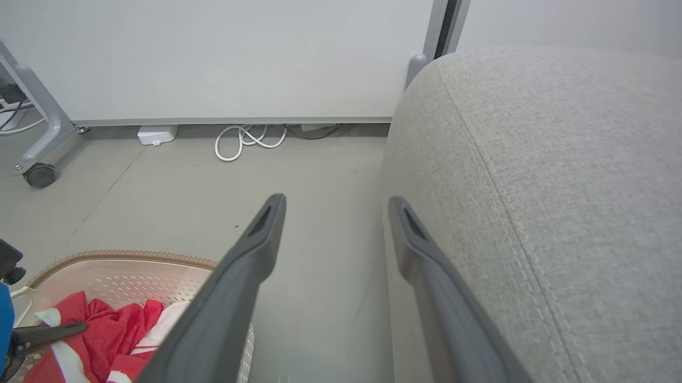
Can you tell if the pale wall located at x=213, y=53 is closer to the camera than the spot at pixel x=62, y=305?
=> No
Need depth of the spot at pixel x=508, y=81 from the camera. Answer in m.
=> 0.238m
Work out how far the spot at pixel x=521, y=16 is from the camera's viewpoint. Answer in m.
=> 0.514m
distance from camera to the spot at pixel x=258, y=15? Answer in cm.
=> 51.7cm
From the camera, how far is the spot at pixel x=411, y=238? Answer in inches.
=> 3.2in
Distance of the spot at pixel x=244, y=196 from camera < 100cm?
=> Yes
